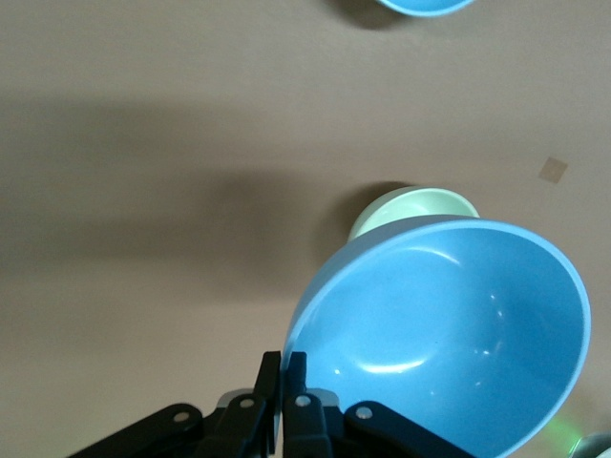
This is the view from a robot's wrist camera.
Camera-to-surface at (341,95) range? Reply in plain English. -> The estimated depth of the surface at (341,95) from the camera is 0.327 m.
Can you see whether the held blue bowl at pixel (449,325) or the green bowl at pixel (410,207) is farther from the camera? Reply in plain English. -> Depth comparison of the held blue bowl at pixel (449,325) and the green bowl at pixel (410,207): the farther is the green bowl.
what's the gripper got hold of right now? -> a blue bowl
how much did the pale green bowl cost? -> i can't tell its price from a photo.
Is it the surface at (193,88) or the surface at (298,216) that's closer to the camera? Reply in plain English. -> Comparing how far the surface at (193,88) and the surface at (298,216) are from the camera, the nearer is the surface at (193,88).
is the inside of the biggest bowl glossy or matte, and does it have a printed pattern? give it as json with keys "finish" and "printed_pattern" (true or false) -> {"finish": "glossy", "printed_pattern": false}
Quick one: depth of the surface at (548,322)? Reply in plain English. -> In camera coordinates, the surface at (548,322) has a depth of 0.170 m.
